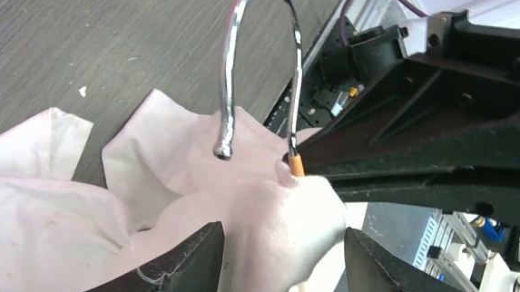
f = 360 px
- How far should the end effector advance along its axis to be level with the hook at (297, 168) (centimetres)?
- Approx. 1.3 centimetres.
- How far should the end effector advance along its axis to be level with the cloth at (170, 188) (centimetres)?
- Approx. 18.0 centimetres.
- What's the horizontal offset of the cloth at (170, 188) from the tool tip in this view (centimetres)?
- I'd say 13.6 centimetres to the left.
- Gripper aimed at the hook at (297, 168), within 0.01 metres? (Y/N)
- N
